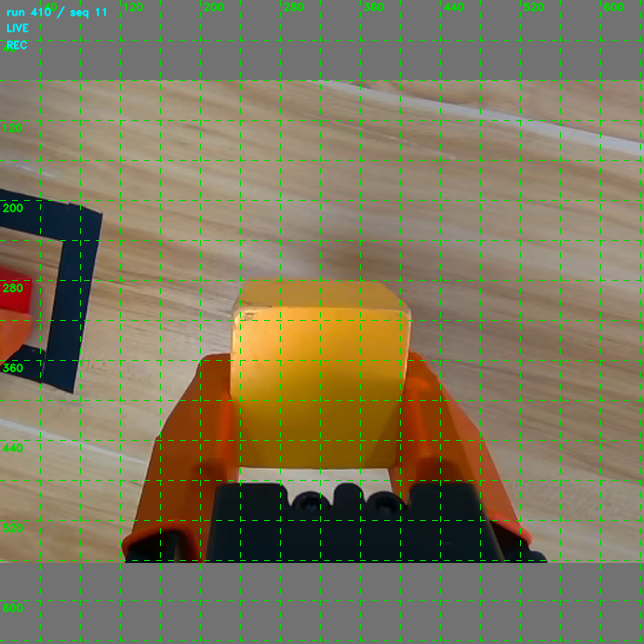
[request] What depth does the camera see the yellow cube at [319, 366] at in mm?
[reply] 121 mm.
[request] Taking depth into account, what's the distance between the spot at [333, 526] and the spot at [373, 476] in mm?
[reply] 205 mm.
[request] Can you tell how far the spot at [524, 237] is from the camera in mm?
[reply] 254 mm.
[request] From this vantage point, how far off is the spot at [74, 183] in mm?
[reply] 266 mm.
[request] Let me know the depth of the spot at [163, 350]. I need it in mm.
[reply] 275 mm.
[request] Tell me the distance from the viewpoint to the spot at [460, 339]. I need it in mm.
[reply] 263 mm.
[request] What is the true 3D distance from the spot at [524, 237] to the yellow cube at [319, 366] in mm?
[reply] 172 mm.
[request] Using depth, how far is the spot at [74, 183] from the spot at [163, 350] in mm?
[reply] 100 mm.
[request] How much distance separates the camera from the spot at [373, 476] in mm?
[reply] 270 mm.
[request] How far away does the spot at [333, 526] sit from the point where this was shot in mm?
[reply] 74 mm.
